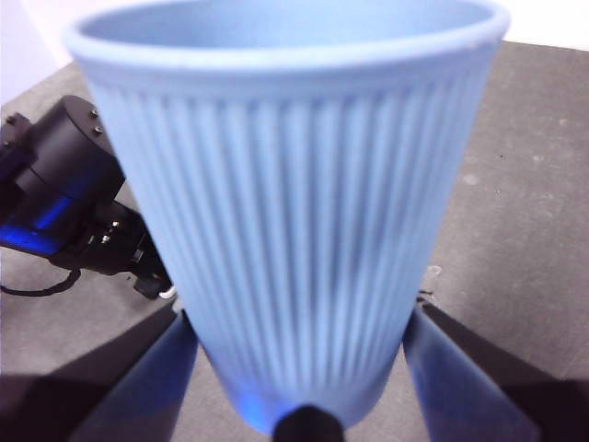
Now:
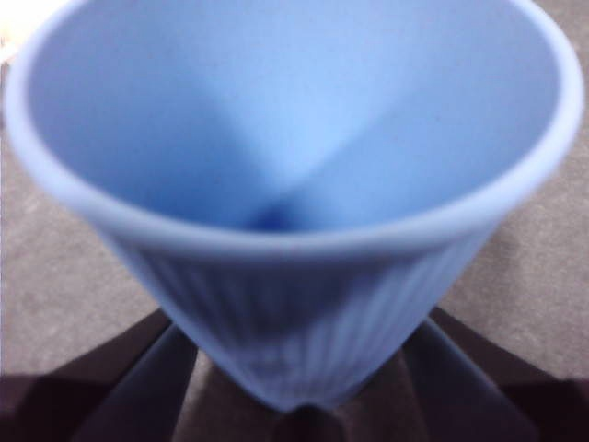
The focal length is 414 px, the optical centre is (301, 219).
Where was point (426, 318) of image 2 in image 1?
on the gripper
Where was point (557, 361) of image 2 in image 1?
[485, 304]
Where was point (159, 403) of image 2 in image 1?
on the gripper
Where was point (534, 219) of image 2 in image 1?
[490, 254]
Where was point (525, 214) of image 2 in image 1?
[486, 251]
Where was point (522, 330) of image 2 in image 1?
[474, 293]
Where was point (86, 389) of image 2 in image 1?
on the gripper
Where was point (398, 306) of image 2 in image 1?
on the gripper
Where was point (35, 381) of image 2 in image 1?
on the gripper
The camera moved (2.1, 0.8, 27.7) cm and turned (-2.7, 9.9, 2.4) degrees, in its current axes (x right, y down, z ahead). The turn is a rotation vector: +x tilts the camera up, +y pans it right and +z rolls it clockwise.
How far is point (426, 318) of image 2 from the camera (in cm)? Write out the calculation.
Same point in image 1: it moves with the camera, so can't triangulate
Depth by eye ≈ 11.1 cm
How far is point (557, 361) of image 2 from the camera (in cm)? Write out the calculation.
Same point in image 1: (485, 304)
Lens distortion: small
Without the rotation = (485, 304) rotated by (2.7, -9.9, -2.4) degrees = (406, 274)
Disparity in x = 406 - 557 = -151 px
Pixels from centre = 406 - 301 = 105 px
Depth = (focal length × move right - pixels from centre × move ahead) / disparity = (414 × 2.1 - 105 × 27.7) / (-151) = (869.4 - 2908.5) / (-151) = -2039.1 / (-151) = 13.5 cm
